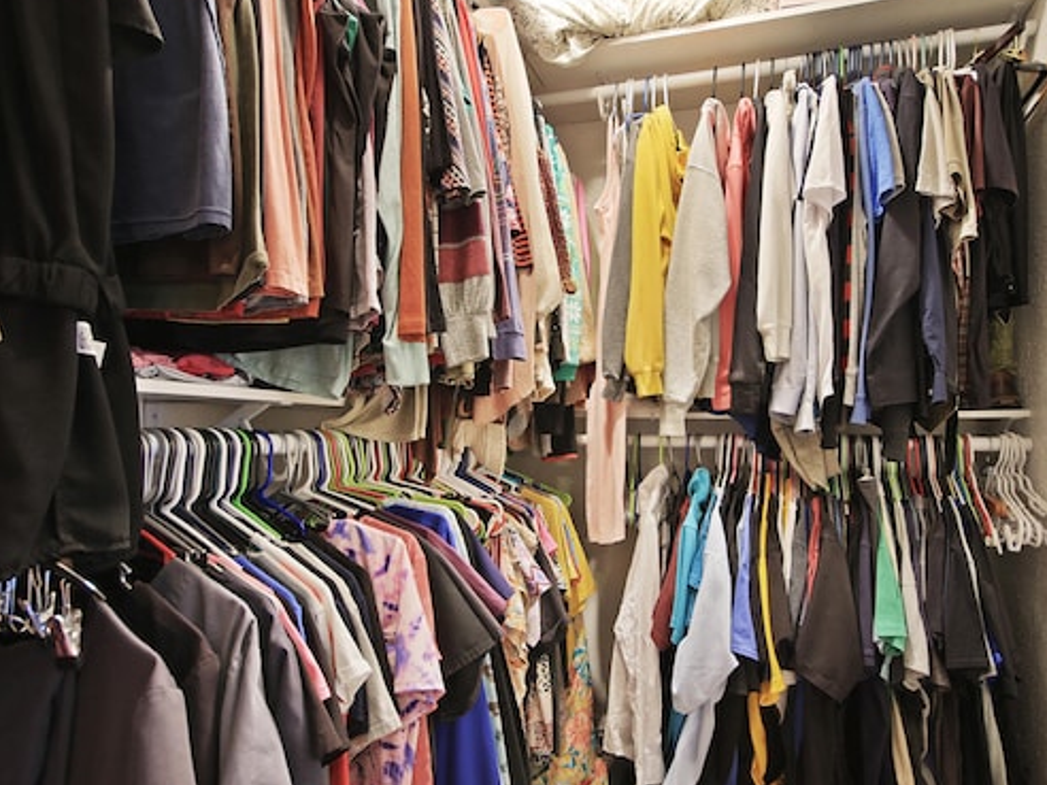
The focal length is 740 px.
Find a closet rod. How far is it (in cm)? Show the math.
Location: (733, 71)
Edges: (541, 101), (1035, 24)
Span in the image = √((1035 - 541)² + (101 - 24)²) = 500 px
True span ≈ 123.7 cm
Distance = focal length × true span / span in the image = 740 × 123.7 / 500 = 183.1 cm
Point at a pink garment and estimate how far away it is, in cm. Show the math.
Location: (596, 407)
Edges: (605, 543), (609, 118)
Span in the image = √((609 - 605)² + (543 - 118)²) = 425 px
True span ≈ 105.5 cm
Distance = focal length × true span / span in the image = 740 × 105.5 / 425 = 183.7 cm
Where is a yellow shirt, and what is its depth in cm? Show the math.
Location: (652, 245)
Edges: (643, 396), (662, 105)
Span in the image = √((662 - 643)² + (396 - 105)²) = 292 px
True span ≈ 65.0 cm
Distance = focal length × true span / span in the image = 740 × 65.0 / 292 = 164.7 cm
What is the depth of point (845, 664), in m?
1.58
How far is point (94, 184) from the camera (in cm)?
71.5
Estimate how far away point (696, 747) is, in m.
1.74
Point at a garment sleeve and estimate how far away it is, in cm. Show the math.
Location: (694, 275)
Edges: (677, 432), (711, 101)
Span in the image = √((711 - 677)² + (432 - 101)²) = 333 px
True span ≈ 71.8 cm
Distance = focal length × true span / span in the image = 740 × 71.8 / 333 = 159.6 cm
